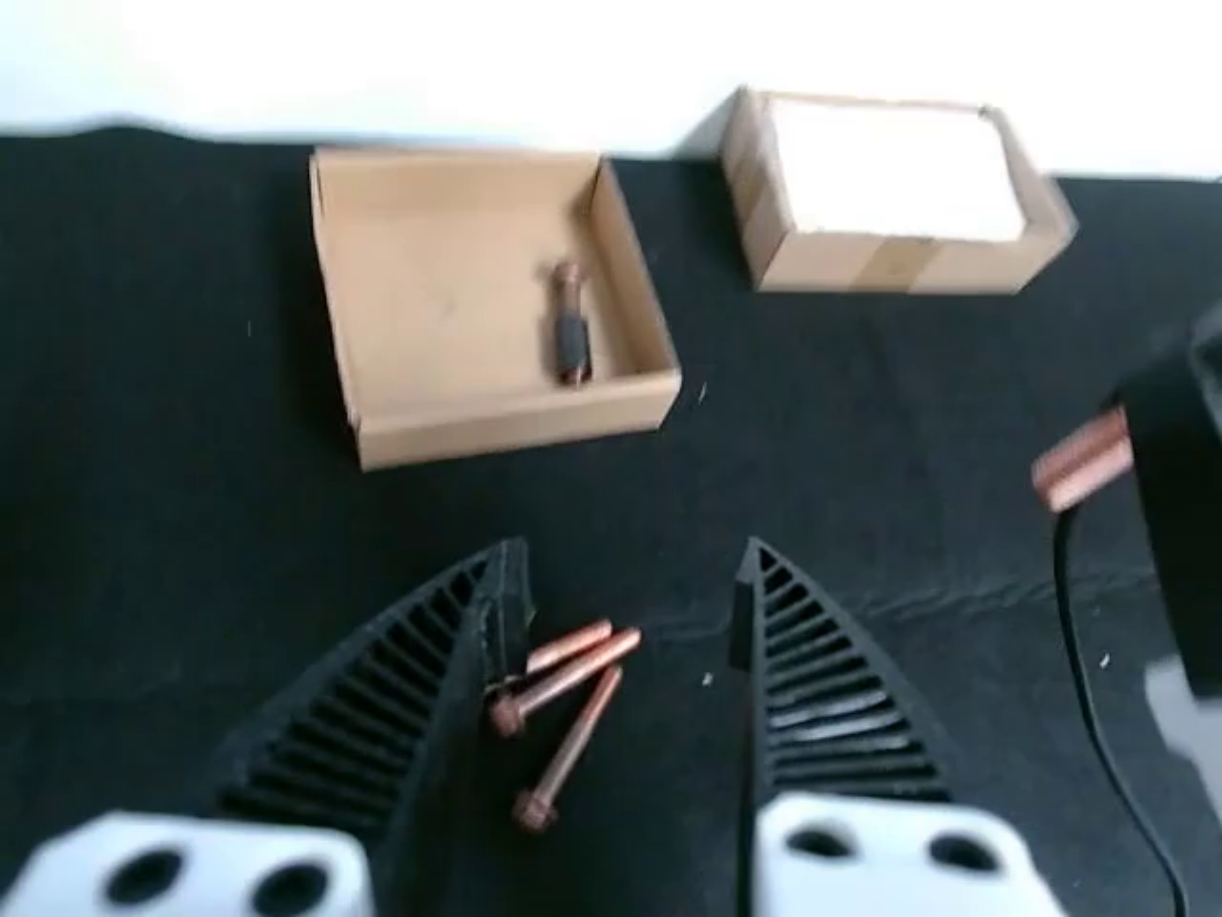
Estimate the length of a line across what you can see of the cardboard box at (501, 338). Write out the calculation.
True span ≈ 15.2 cm
Endpoints: (475, 151), (517, 448)
Span in the image = sqrt((517 - 475)^2 + (448 - 151)^2) = 300 px
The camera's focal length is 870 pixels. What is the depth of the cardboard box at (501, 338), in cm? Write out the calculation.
Distance = focal length * true span / span in the image = 870 * 15.2 / 300 = 44.1 cm
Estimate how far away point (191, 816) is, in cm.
7.7
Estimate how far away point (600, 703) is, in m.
0.357
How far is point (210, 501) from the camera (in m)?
0.368
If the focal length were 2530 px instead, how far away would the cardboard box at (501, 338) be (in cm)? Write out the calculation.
Distance = focal length * true span / span in the image = 2530 * 15.2 / 300 = 128.2 cm
